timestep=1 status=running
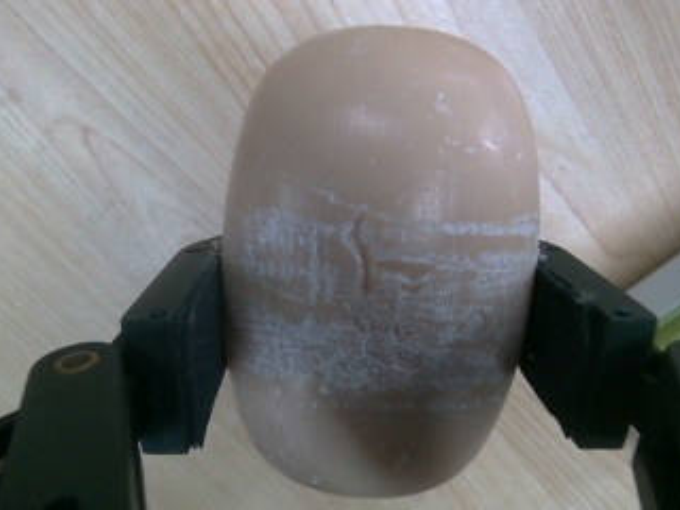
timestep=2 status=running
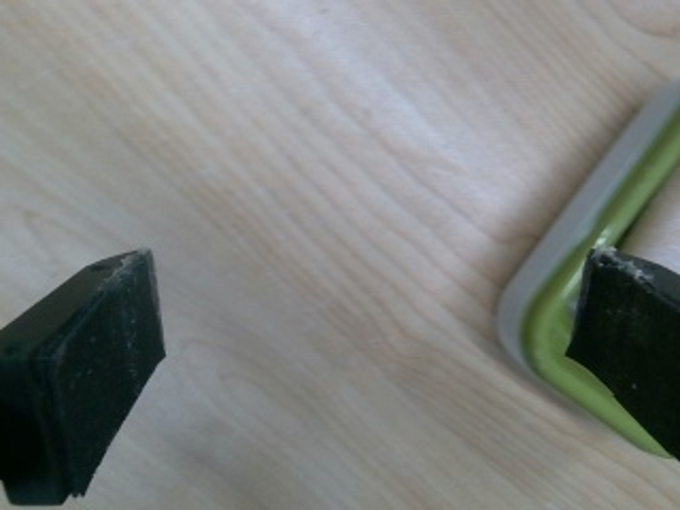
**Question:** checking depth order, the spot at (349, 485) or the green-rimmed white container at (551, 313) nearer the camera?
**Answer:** the green-rimmed white container at (551, 313)

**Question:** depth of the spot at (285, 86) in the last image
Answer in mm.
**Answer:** 172mm

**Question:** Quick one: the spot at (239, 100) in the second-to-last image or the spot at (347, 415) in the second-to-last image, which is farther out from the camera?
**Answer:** the spot at (239, 100) in the second-to-last image

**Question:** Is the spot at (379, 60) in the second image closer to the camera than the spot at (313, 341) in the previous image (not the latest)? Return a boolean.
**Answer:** false

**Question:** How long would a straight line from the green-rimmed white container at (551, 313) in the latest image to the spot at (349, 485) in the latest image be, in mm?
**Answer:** 114mm

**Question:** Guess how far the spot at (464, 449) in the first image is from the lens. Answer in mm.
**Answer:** 83mm

